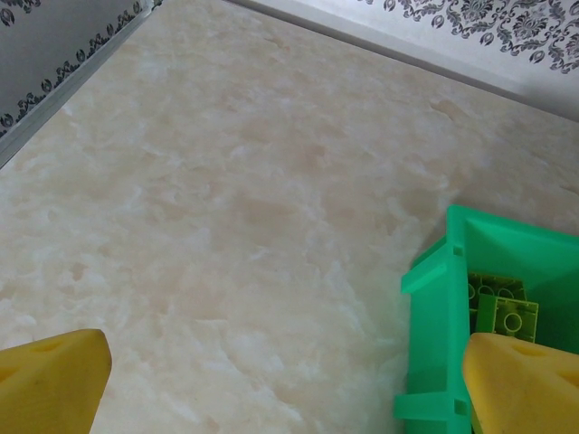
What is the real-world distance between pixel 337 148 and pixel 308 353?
19.7 cm

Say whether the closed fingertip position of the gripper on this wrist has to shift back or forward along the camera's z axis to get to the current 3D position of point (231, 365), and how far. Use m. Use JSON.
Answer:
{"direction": "forward", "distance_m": 0.153}

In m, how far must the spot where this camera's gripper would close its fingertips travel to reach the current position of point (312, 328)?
0.180

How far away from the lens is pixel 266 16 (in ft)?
1.456

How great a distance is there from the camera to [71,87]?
0.401m

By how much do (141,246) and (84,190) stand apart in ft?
0.241

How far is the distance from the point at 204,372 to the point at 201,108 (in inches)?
9.68

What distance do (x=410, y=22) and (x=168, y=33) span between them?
285 millimetres

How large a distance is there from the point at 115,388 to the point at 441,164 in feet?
1.134

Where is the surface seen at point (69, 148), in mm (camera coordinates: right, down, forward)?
(-191, -63, 314)

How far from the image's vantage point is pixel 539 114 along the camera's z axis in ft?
1.382

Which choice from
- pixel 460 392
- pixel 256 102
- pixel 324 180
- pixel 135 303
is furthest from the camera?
pixel 256 102

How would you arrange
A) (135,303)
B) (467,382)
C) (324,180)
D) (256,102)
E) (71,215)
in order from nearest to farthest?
(467,382)
(135,303)
(71,215)
(324,180)
(256,102)

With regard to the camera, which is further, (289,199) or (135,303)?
(289,199)

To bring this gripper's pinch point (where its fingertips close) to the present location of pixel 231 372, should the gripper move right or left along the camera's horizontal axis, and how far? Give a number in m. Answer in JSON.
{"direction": "left", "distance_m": 0.037}

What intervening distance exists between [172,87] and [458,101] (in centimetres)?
32.2

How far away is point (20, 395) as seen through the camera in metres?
0.064

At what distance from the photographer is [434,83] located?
423mm

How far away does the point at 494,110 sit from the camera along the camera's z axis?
1.354ft

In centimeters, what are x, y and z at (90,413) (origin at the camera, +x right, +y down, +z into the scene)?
(-4.7, 4.7, 8.6)

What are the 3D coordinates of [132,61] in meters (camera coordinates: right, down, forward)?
(-0.161, -0.168, 0.376)

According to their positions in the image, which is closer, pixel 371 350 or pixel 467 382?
pixel 467 382

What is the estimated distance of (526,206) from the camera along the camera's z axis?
0.350 meters

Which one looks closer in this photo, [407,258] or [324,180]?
[407,258]

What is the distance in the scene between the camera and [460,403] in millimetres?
180

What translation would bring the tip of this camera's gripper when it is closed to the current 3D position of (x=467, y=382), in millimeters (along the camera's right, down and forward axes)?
(48, 9, 0)

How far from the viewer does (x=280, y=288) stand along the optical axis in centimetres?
27.8
